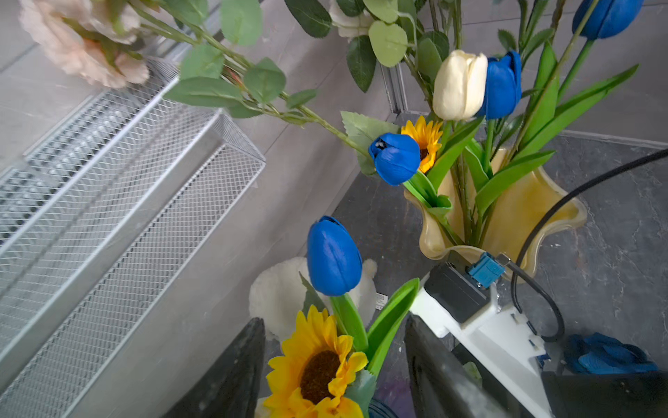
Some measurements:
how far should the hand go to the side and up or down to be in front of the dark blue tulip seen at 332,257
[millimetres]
1 millimetre left and 7 millimetres up
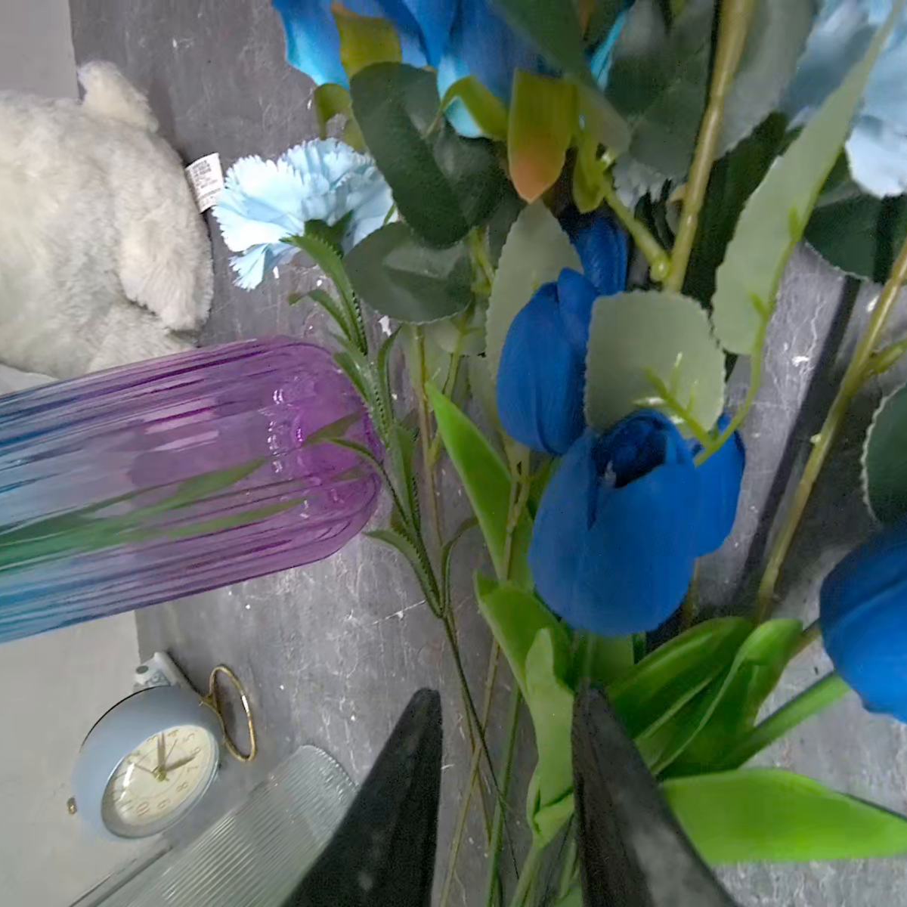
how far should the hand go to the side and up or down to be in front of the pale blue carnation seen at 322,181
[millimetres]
66 millimetres left and 82 millimetres up
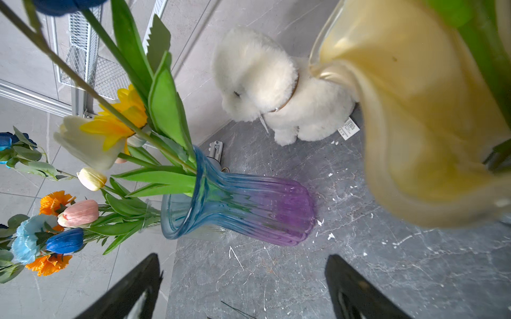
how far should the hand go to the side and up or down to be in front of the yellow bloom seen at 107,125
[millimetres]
107 millimetres left and 49 millimetres up
